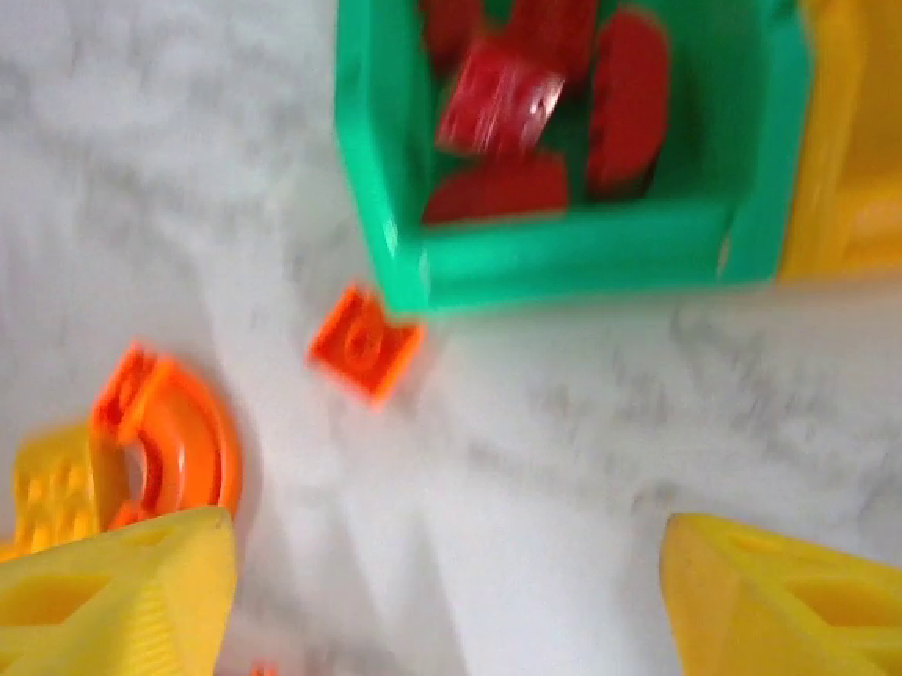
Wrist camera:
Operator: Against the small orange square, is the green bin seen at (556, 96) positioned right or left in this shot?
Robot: Right.
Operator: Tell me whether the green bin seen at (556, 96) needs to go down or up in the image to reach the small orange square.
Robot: Down.
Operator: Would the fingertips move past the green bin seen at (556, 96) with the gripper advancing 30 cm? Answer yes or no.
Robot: Yes.
